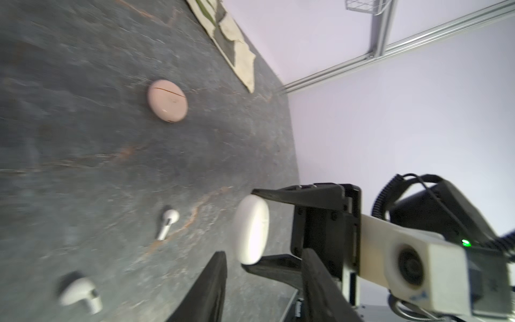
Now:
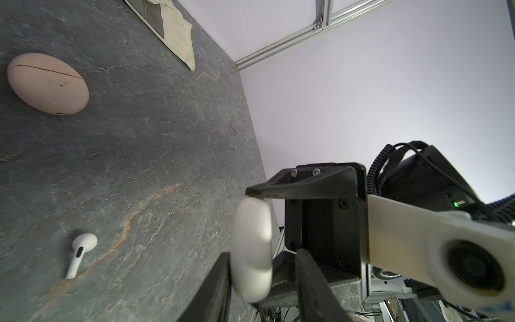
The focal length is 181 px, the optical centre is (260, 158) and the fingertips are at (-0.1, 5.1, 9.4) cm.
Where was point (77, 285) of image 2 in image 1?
[163, 246]
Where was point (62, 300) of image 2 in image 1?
[153, 254]
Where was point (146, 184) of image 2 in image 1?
[210, 181]
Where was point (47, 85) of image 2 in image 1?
[167, 101]
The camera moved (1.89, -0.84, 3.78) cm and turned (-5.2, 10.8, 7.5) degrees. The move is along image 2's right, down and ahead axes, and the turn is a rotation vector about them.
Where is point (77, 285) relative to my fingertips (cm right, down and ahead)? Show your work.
Match in image 1: (163, 246)
Lens distortion: small
With the camera's turn undone = (163, 246) rotated by (5.2, -10.8, -7.5) degrees = (133, 251)
Parallax in x = 133 - 77 = 56 px
Pixels from centre = 133 - 260 = -127 px
Depth = (focal length × move right - pixels from centre × move ahead) / parallax = (181 × 1.89 - (-127) × 3.78) / 56 = (342.09 - (-480.06)) / 56 = 822.15 / 56 = 14.7 cm
Right of the camera ≈ -15.0 cm
Down from the camera ≈ 9.6 cm
Offset = (right, down, depth) - fingertips = (-15.0, 9.6, 14.7) - (-0.1, 5.1, 9.4) = (-14.9, 4.5, 5.3) cm
Between the fingers? no
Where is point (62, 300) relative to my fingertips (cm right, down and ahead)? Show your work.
Match in image 1: (153, 254)
Lens distortion: small
With the camera's turn undone = (153, 254) rotated by (5.2, -10.8, -7.5) degrees = (122, 261)
Parallax in x = 122 - 62 = 60 px
Pixels from centre = 122 - 260 = -138 px
Depth = (focal length × move right - pixels from centre × move ahead) / parallax = (181 × 1.89 - (-138) × 3.78) / 60 = (342.09 - (-521.64)) / 60 = 863.73 / 60 = 14.4 cm
Right of the camera ≈ -15.9 cm
Down from the camera ≈ 10.6 cm
Offset = (right, down, depth) - fingertips = (-15.9, 10.6, 14.4) - (-0.1, 5.1, 9.4) = (-15.8, 5.5, 5.0) cm
Between the fingers? no
